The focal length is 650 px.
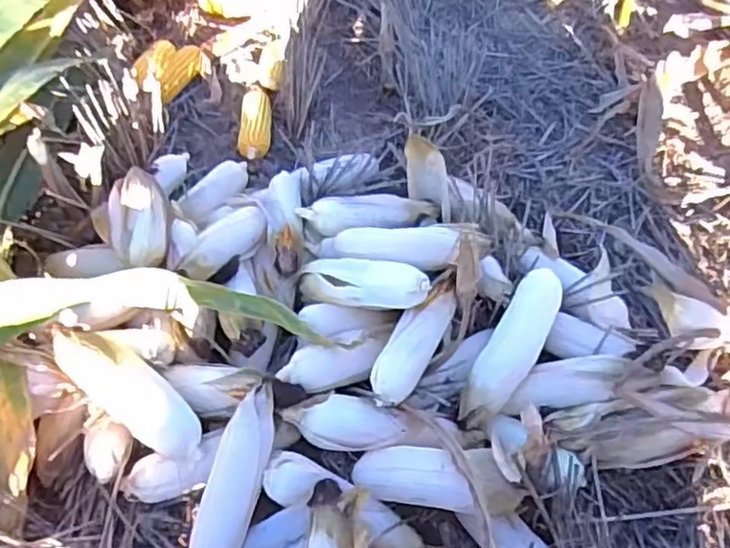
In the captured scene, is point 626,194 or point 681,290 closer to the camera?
point 681,290

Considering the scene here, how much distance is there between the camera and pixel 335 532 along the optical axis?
0.706m

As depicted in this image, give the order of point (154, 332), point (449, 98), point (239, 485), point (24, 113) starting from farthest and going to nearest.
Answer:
point (449, 98), point (24, 113), point (154, 332), point (239, 485)

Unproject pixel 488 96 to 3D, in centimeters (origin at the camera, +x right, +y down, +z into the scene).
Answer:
(23.4, -33.8, 123.1)

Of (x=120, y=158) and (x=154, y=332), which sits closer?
(x=154, y=332)

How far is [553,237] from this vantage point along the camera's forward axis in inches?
38.68

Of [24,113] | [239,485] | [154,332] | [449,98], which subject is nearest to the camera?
[239,485]

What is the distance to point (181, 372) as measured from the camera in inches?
32.94

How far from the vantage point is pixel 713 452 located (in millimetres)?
792

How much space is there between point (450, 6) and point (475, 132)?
1.472 feet

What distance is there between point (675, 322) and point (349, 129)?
683mm

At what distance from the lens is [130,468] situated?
804mm

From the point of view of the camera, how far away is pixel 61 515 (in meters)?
0.804

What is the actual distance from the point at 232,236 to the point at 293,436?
0.289m

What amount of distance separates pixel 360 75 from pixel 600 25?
0.494 m

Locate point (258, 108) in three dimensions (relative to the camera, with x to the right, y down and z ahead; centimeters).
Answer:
(-19.9, -30.8, 120.5)

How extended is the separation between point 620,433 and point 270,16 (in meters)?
1.093

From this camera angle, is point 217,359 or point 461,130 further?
point 461,130

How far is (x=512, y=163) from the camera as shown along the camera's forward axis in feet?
3.651

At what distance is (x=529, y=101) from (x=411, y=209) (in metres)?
0.383

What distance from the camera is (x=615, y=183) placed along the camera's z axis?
1068 mm

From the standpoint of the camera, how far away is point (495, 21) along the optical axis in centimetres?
139.1

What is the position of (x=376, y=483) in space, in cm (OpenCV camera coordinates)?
(1.4, 24.7, 76.6)
